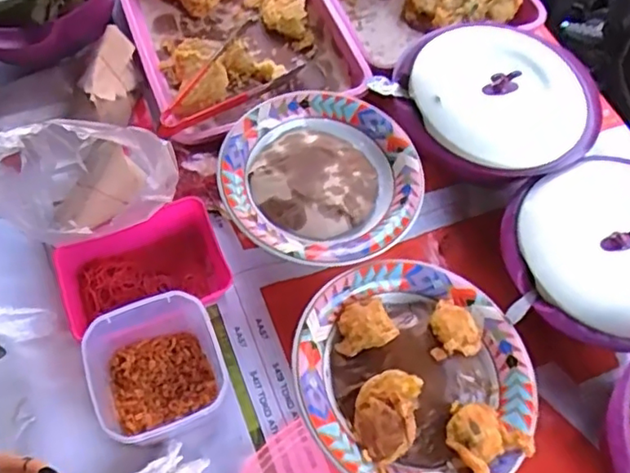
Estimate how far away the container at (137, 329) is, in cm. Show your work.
Edges: (132, 303), (176, 435)
Physical size ≈ 13.1 cm
Size in pixels = sqrt((176 - 132)^2 + (435 - 303)^2) = 139 px
Focal length ≈ 590 px
Depth = focal length * physical size / size in pixels = 590 * 13.1 / 139 = 55.6 cm
